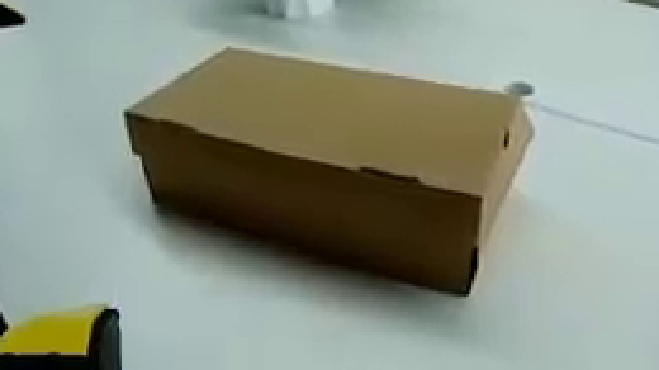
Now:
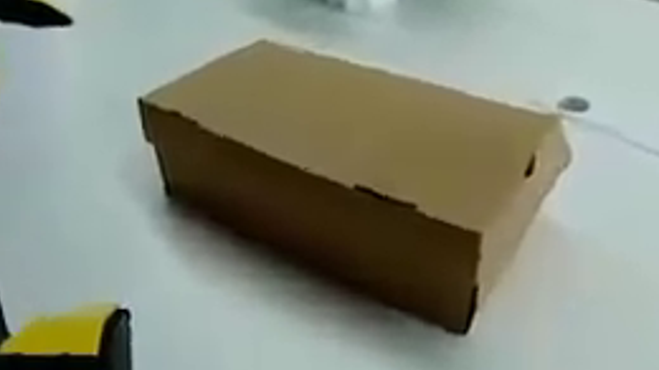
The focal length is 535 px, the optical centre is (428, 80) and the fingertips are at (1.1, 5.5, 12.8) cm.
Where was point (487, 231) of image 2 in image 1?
[484, 196]
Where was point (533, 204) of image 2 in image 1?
[509, 174]
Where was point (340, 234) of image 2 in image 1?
[333, 216]
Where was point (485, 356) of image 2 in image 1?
[484, 313]
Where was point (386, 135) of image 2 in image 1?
[371, 123]
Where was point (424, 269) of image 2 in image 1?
[422, 239]
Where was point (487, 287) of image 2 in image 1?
[483, 250]
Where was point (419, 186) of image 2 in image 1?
[414, 163]
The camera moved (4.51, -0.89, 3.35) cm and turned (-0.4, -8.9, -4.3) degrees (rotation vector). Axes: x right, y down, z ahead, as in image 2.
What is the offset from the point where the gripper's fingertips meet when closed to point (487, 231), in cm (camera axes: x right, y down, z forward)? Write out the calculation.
Match in image 1: (484, 196)
Lens distortion: small
With the camera's turn undone = (484, 196) rotated by (0.4, 8.9, 4.3) degrees = (561, 202)
Shift in x = 561 - 487 = 74 px
Pixels from centre = 561 - 428 = 133 px
Depth = (focal length × move right - pixels from centre × move ahead) / shift = (535 × 4.51 - 133 × 3.35) / 74 = (2412.85 - 445.55) / 74 = 1967.3 / 74 = 26.6 cm
Right of the camera ≈ 3.0 cm
Down from the camera ≈ 7.8 cm
Offset = (right, down, depth) - fingertips = (3.0, 7.8, 26.6) - (1.1, 5.5, 12.8) = (1.9, 2.3, 13.8) cm
Is that point where the fingertips would close? no
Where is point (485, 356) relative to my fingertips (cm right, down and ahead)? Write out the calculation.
Match in image 1: (484, 313)
Lens distortion: large, but it has little effect on this depth
With the camera's turn undone = (484, 313) rotated by (0.4, 8.9, 4.3) degrees = (552, 321)
Shift in x = 552 - 485 = 67 px
Pixels from centre = 552 - 428 = 124 px
Depth = (focal length × move right - pixels from centre × move ahead) / shift = (535 × 4.51 - 124 × 3.35) / 67 = (2412.85 - 415.4) / 67 = 1997.45 / 67 = 29.8 cm
Right of the camera ≈ 3.5 cm
Down from the camera ≈ 17.0 cm
Offset = (right, down, depth) - fingertips = (3.5, 17.0, 29.8) - (1.1, 5.5, 12.8) = (2.4, 11.5, 17.0) cm
Is that point where the fingertips would close? no
